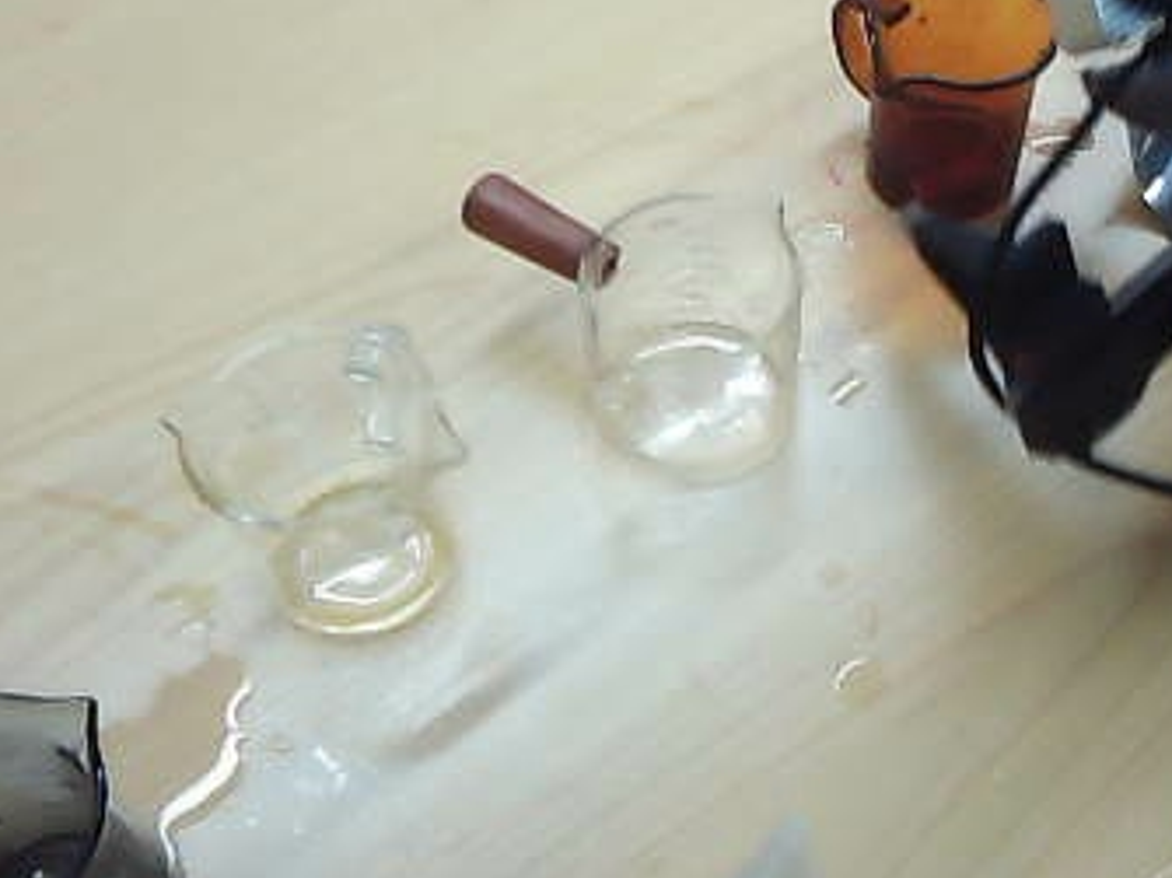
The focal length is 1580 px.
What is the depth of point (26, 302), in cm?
48.2
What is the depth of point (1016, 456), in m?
0.456
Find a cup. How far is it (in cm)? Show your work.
Position in the image: (946, 47)
Edge pixels: (873, 110), (1039, 68)
Apparent span = √((1039 − 873)² + (110 − 68)²) = 171 px
Real span ≈ 5.0 cm
Distance from the camera = focal length × real span ÷ apparent span = 1580 × 5.0 ÷ 171 = 46.2 cm
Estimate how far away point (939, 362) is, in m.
0.476
